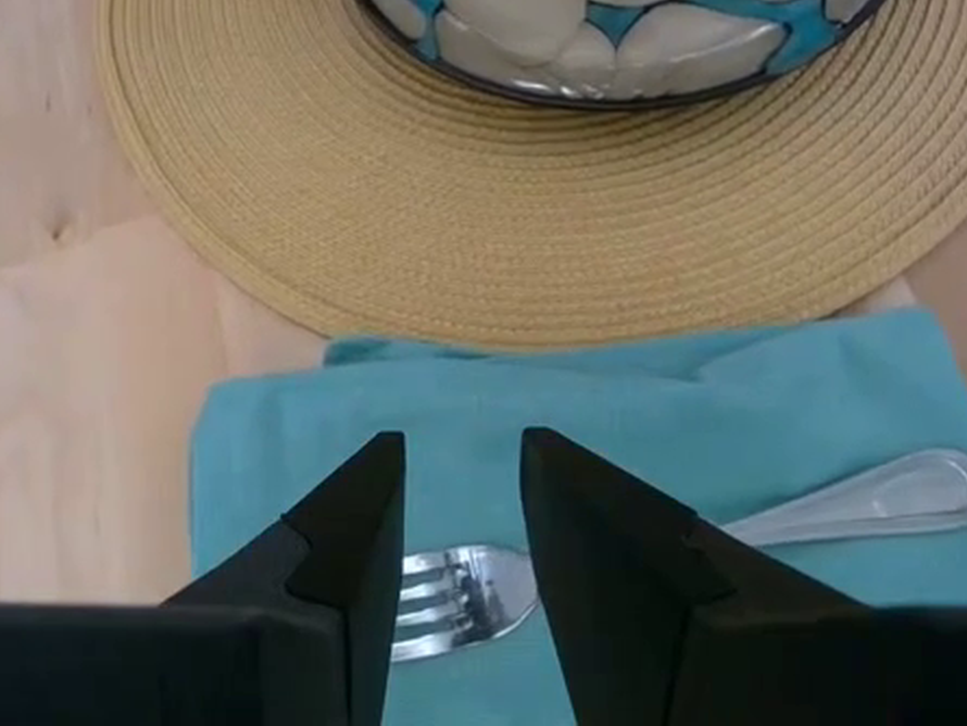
The up/down move of the end effector in its own frame that lines it up with the silver fork at <453, 594> is 7.9 cm down.
Projected onto the approach axis, the distance from the fingertips to the silver fork at <453, 594> comes to 6.5 cm.
